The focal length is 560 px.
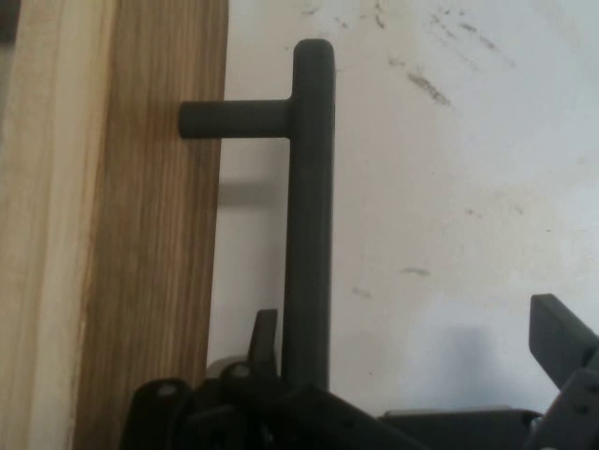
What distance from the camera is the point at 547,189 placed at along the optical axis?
0.799ft

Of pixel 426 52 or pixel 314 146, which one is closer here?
pixel 314 146

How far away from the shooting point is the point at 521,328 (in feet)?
0.77

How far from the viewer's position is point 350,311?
24.5cm

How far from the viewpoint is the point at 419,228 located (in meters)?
0.25

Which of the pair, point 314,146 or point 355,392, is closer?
point 314,146

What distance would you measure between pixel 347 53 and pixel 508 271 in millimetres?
124

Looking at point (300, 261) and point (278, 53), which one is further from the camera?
point (278, 53)

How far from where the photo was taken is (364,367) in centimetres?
23.9

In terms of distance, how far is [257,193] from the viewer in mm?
263

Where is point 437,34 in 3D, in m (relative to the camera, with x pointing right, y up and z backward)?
(0.064, 0.089, -0.266)

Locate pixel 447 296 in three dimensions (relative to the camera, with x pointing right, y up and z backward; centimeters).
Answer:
(6.2, -3.1, -24.0)

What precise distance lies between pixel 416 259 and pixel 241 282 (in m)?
0.08

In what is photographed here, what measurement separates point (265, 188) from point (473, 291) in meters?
0.10

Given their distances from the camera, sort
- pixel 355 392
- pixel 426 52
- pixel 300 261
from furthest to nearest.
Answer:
pixel 426 52
pixel 355 392
pixel 300 261

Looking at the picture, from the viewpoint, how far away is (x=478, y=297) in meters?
0.24

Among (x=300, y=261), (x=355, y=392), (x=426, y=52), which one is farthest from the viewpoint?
(x=426, y=52)

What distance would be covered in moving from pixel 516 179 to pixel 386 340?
90mm

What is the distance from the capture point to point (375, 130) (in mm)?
261

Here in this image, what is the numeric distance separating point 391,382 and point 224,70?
0.536 feet

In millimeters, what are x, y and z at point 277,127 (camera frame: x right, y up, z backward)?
(-8, 34, -196)

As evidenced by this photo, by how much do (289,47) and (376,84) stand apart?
47 mm

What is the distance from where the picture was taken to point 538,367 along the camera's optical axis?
229 mm
